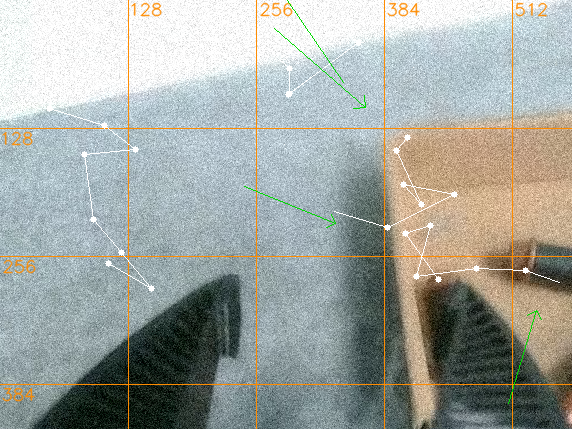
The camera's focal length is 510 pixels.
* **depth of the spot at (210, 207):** 0.307 m
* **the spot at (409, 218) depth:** 0.271 m
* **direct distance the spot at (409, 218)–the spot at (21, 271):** 0.221 m
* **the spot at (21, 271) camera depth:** 0.296 m
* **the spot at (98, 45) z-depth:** 0.416 m
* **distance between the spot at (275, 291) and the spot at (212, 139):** 0.153 m
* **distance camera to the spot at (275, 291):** 0.250 m
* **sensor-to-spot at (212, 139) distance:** 0.363 m
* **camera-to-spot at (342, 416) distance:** 0.201 m
